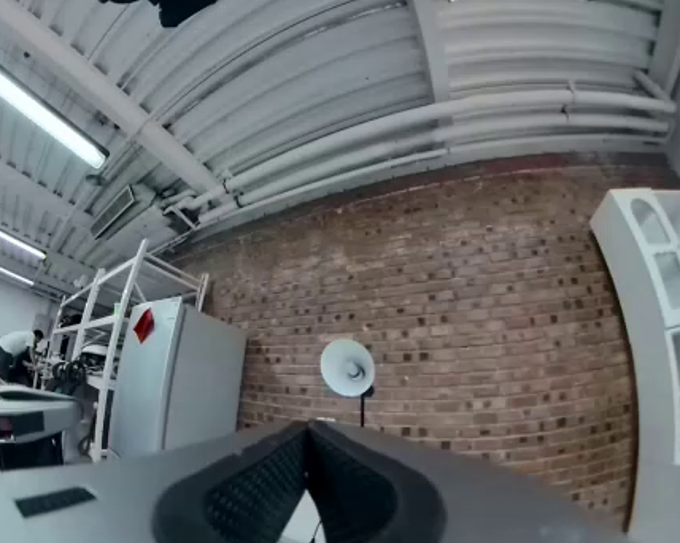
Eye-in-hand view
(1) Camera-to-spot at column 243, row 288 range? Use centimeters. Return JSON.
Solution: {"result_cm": 168.7}
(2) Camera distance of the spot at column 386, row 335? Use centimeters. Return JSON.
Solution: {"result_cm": 119.1}
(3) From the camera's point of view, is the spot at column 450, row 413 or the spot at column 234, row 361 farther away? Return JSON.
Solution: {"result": "spot at column 234, row 361"}
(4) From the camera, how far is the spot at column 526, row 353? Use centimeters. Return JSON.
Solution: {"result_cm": 92.6}
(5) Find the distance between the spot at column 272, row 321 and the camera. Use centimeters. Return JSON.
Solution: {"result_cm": 146.5}
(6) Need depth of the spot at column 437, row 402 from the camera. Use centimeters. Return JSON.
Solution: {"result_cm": 96.6}
